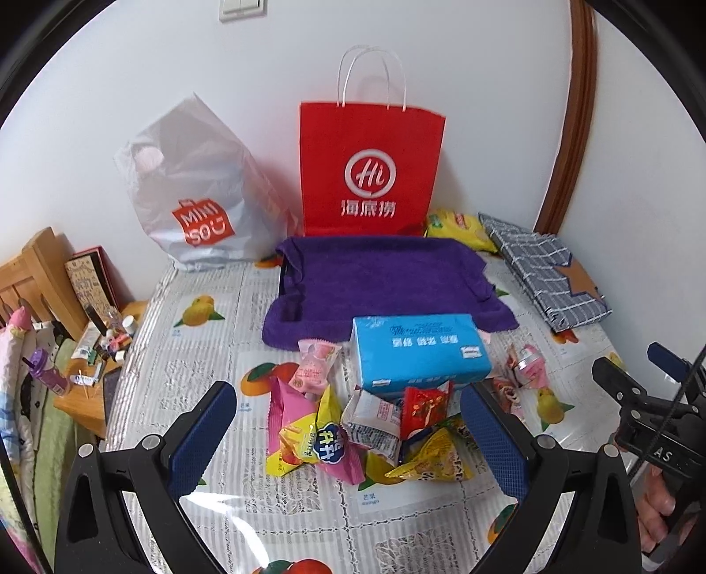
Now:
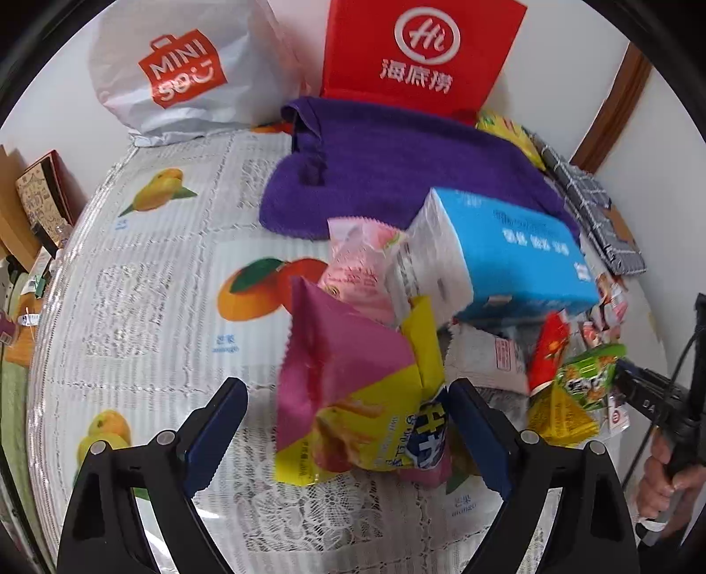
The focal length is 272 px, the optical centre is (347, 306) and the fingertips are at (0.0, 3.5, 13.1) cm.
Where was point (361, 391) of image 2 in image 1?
[294, 422]
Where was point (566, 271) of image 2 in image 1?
[450, 355]
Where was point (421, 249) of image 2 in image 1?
[352, 354]
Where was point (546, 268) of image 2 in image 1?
[427, 358]
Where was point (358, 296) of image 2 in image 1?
[312, 383]
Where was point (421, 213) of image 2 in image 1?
[352, 332]
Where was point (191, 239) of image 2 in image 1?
[224, 348]
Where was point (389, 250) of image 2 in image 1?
[330, 357]
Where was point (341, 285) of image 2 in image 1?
[303, 378]
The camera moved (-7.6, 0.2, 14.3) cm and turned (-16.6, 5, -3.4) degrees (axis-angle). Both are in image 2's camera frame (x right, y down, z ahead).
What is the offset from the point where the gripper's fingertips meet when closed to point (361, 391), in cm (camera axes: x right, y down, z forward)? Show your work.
Match in image 1: (294, 422)
Lens distortion: too large to triangulate
Estimated depth: about 9.0 cm
Right of the camera = (x - centre x) * depth / focal length = (361 - 347) * 9.0 / 272 = 0.5 cm
Down from the camera = (y - centre y) * depth / focal length = (391 - 306) * 9.0 / 272 = 2.8 cm
Offset = (right, down, depth) - fingertips = (0.5, 2.8, 9.0) - (0.0, 3.5, 13.1) = (0.5, -0.7, -4.1) cm
Between the fingers? maybe
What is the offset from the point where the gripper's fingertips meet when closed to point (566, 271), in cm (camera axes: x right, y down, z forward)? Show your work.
Match in image 1: (450, 355)
Lens distortion: too large to triangulate
Estimated depth: about 15.1 cm
Right of the camera: about 16.1 cm
Down from the camera: about -2.6 cm
Offset = (right, down, depth) - fingertips = (16.1, -2.6, 15.1) - (0.0, 3.5, 13.1) = (16.1, -6.1, 2.0) cm
Between the fingers? no
